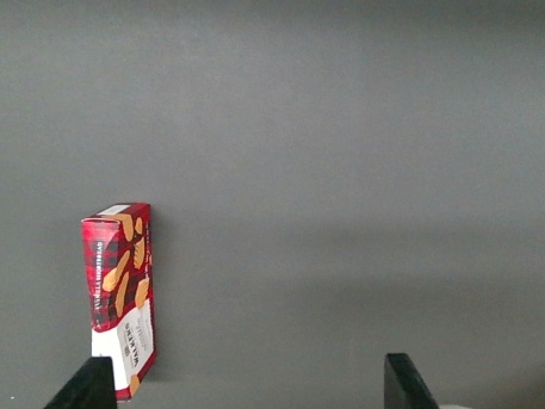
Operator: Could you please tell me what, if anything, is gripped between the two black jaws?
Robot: Nothing
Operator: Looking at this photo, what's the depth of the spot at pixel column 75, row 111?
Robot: about 53.0 centimeters
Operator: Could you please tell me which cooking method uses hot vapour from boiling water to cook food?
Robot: Steaming
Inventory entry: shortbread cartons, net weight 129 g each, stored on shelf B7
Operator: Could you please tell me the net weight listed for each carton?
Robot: 129 g
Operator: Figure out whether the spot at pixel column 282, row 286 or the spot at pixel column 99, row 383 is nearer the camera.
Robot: the spot at pixel column 99, row 383
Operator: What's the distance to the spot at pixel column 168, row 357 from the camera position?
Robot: about 57.4 centimeters
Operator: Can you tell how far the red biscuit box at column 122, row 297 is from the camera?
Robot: about 47.8 centimeters
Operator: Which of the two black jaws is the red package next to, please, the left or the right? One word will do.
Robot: Left
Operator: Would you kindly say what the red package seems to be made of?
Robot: Thin printed cardboard
